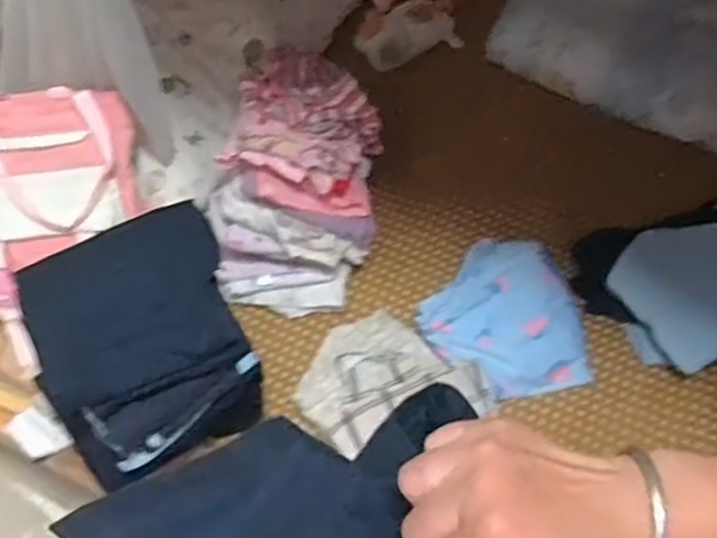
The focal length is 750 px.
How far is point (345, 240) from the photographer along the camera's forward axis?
1.068m

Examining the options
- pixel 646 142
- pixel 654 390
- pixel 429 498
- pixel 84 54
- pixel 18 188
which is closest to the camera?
pixel 429 498

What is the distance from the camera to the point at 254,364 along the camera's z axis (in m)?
0.864

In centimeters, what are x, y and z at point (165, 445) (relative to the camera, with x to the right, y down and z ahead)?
(-21.3, 19.4, 81.6)

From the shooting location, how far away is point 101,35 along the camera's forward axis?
83.4cm

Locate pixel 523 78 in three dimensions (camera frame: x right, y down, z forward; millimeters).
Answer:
(308, -355, 1421)

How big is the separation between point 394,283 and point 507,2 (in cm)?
60.0

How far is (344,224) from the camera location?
1.047 m

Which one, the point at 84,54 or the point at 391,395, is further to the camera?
the point at 391,395

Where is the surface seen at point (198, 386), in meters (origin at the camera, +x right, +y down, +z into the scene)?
(-0.175, 0.129, 0.817)

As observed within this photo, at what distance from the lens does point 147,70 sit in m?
0.918

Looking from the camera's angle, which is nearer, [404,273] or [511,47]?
[404,273]

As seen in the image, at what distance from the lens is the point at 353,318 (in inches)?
44.06

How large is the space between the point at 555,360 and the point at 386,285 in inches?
10.59

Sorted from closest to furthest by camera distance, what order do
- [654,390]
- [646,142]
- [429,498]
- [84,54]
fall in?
[429,498] → [84,54] → [654,390] → [646,142]

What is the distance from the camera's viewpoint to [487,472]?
13.14 inches

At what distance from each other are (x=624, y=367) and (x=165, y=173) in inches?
28.61

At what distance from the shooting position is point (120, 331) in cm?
78.8

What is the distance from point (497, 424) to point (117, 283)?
54.1 cm

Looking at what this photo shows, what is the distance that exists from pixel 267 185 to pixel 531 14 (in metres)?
0.667

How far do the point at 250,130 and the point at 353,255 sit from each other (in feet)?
0.803

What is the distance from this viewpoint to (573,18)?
4.338ft

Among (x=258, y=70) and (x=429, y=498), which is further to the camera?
(x=258, y=70)
